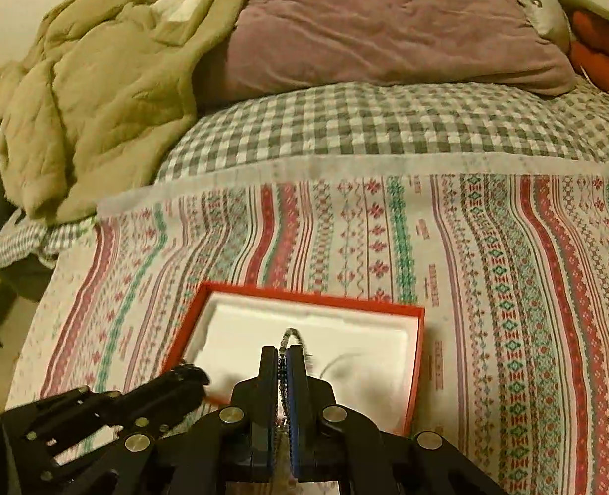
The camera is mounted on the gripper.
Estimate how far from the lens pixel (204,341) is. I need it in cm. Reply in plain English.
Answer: About 23.3 cm.
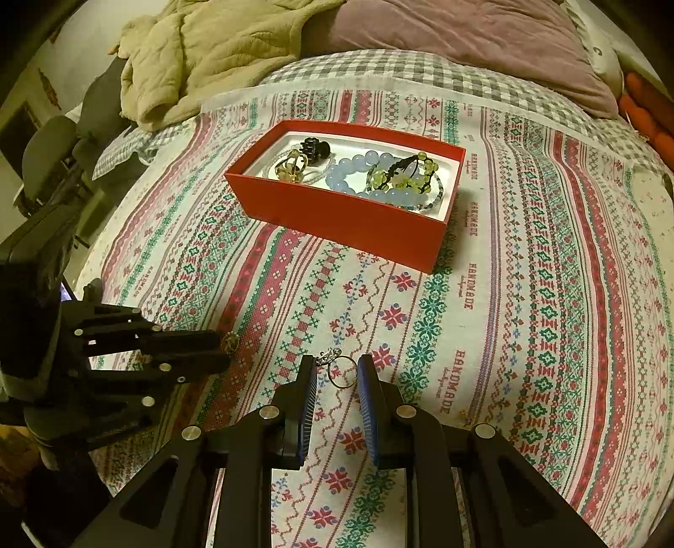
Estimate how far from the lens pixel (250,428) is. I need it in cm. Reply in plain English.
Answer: About 7.0 cm.
